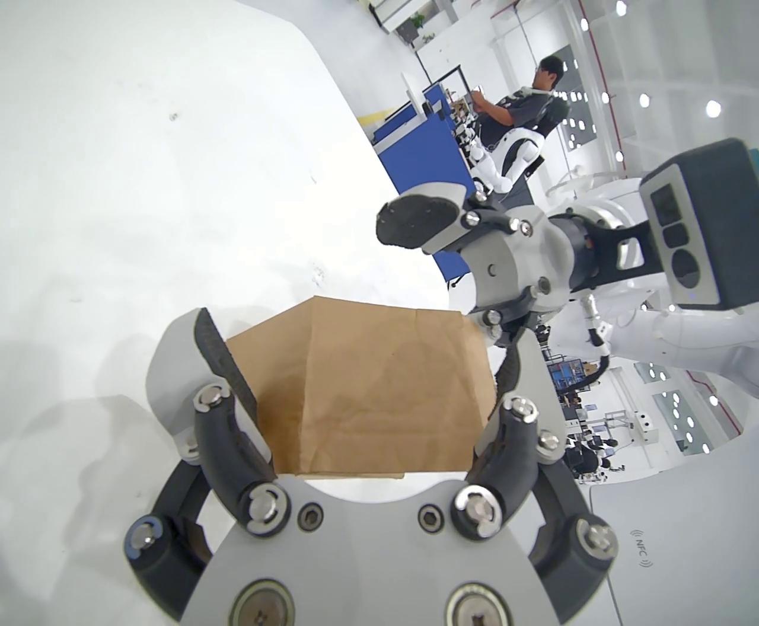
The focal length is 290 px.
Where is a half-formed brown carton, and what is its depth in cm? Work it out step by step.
Pixel: (369, 385)
Edge pixels: (359, 476), (362, 303)
Size in pixels = √((362 − 359)² + (476 − 303)²) = 173 px
Actual size ≈ 7.9 cm
Depth = focal length × actual size ÷ size in pixels = 290 × 7.9 ÷ 173 = 13.2 cm
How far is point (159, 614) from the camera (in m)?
0.108
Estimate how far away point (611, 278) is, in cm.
19.4
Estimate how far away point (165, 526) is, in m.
0.064
